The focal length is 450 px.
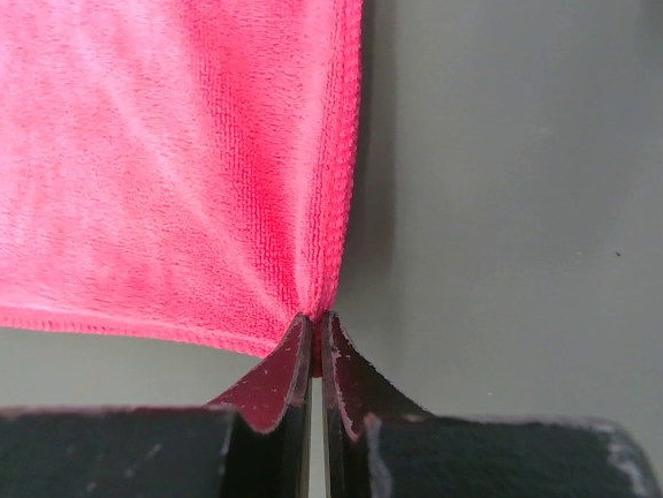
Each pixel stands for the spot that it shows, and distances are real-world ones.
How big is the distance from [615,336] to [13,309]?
8.91 inches

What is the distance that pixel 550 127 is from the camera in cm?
13.9

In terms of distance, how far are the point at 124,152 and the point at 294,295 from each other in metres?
0.080

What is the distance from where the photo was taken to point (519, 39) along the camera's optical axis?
0.135m

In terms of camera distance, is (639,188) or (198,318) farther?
(198,318)

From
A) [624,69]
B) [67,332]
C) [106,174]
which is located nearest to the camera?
[624,69]

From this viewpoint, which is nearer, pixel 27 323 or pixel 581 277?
pixel 581 277

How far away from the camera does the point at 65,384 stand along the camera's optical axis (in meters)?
0.197

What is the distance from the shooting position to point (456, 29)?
0.138 meters

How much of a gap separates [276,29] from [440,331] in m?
0.116

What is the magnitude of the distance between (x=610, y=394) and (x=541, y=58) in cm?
11.5

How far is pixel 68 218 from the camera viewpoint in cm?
17.0

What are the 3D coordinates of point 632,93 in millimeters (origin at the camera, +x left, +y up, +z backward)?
(-89, 46, -133)

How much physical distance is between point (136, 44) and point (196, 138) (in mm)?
38

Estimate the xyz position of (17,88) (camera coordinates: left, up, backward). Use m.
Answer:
(0.115, 0.059, -0.164)

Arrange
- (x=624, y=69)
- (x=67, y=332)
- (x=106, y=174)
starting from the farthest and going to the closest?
(x=67, y=332)
(x=106, y=174)
(x=624, y=69)

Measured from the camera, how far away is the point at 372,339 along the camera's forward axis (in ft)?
0.543

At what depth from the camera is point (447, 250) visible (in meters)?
0.153

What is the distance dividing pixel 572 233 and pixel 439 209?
4.3cm

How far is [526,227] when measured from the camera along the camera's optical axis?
14.7 cm

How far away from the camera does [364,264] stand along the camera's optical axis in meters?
0.160

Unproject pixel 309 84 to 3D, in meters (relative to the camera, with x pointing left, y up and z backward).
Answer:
(0.007, 0.053, -0.148)

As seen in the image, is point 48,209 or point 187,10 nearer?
point 187,10
